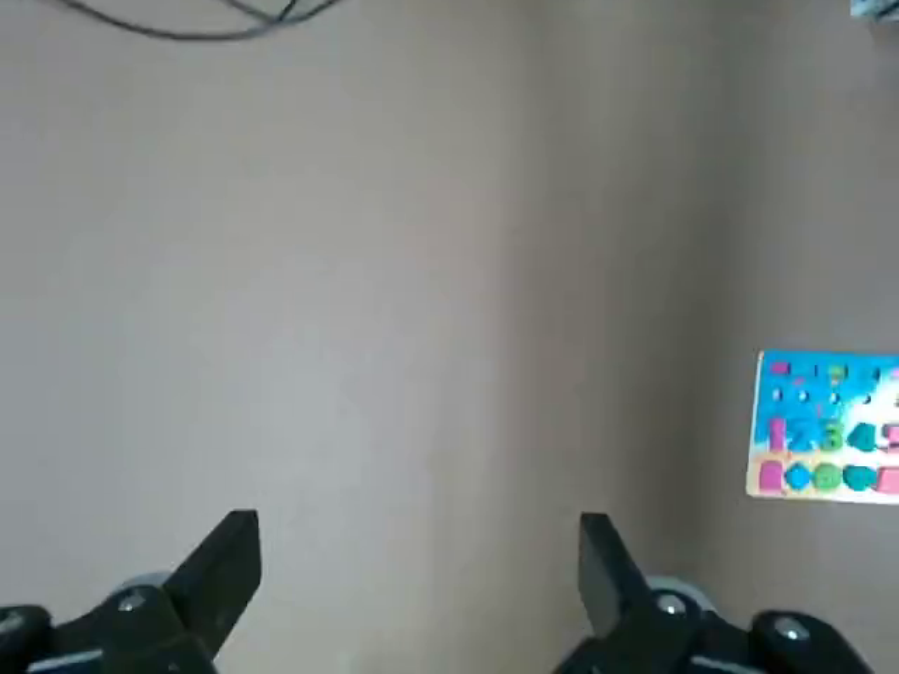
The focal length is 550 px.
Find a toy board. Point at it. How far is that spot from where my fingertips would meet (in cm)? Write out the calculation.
Where the fingertips would meet: pixel (422, 521), depth ≈ 15.6 cm
Toy board: pixel (825, 410), depth ≈ 63.4 cm
Ahead = object depth - fingertip depth = 63.4 - 15.6 = 47.8 cm
Right of the fingertips ≈ 44.6 cm
Down from the fingertips ≈ 2.7 cm
Distance = √(ahead² + right² + down²) = √(47.8² + 44.6² + 2.7²) = 65.4 cm
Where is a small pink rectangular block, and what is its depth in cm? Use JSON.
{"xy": [778, 424], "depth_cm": 63.4}
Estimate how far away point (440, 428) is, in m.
0.638
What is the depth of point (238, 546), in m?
0.126
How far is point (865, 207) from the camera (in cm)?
61.9
